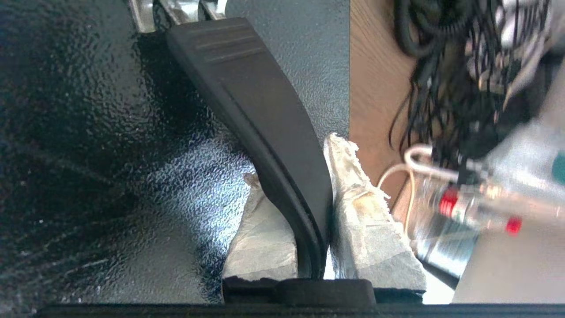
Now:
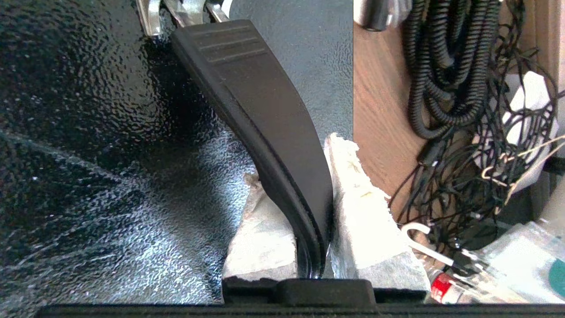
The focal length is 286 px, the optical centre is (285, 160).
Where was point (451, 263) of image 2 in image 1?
[456, 177]
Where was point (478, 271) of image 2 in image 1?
[483, 181]
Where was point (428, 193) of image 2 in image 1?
[426, 114]
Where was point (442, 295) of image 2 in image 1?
[451, 209]
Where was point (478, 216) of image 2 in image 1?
[478, 125]
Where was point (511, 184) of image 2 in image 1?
[507, 85]
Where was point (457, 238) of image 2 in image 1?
[459, 151]
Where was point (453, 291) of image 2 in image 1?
[460, 204]
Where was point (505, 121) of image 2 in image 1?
[498, 18]
